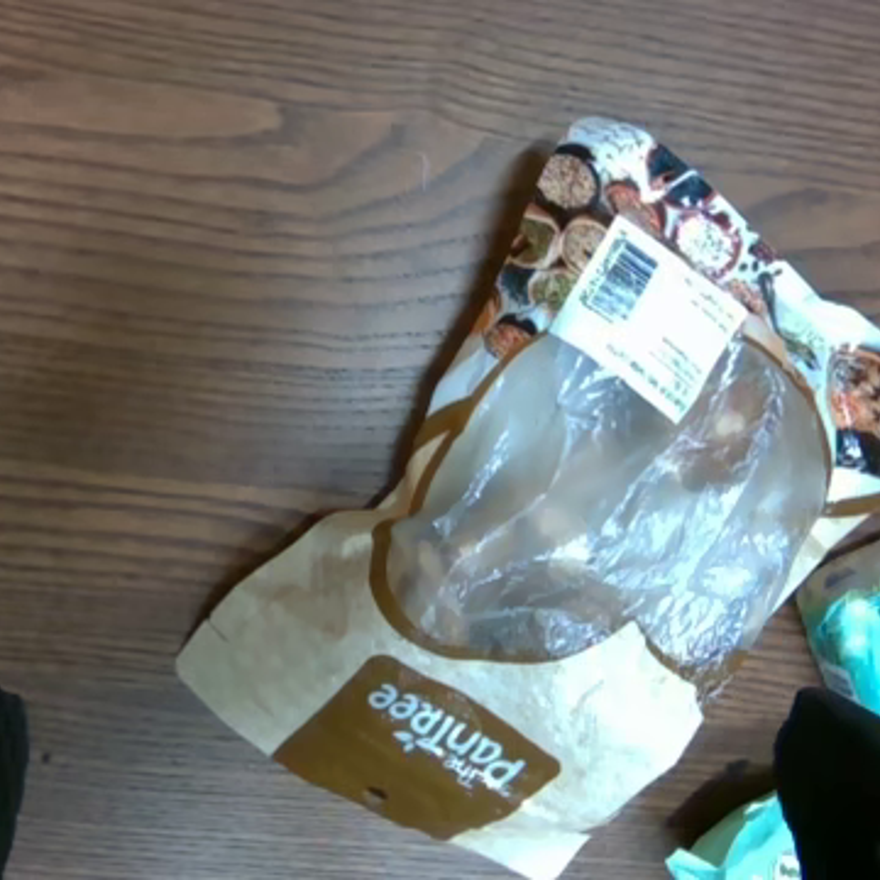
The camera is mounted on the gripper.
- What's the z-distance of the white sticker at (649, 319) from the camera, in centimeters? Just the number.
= 21.6
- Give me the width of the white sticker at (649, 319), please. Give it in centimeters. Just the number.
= 4.3
